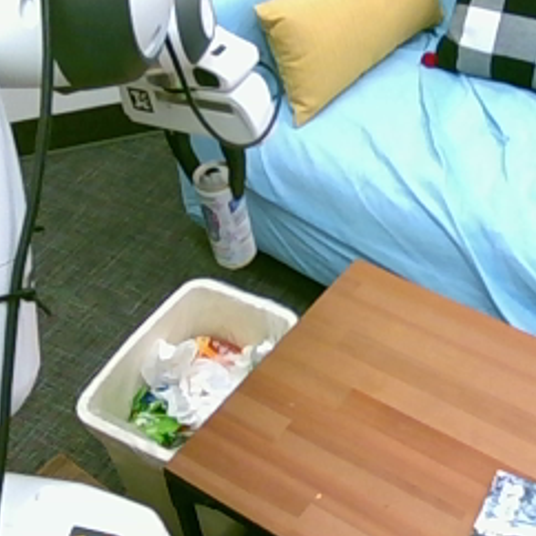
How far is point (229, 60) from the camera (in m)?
0.931
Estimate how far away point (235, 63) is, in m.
0.931
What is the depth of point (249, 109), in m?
0.949
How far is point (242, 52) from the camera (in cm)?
94.2
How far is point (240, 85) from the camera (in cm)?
94.5
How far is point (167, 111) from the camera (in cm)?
102.1
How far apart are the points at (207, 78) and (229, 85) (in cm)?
2.5
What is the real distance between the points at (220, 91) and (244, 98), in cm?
2.7
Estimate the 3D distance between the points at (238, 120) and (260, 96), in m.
0.036
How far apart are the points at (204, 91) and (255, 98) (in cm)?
5.5
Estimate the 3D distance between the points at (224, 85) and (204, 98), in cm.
6.1
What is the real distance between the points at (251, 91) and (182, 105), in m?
0.096
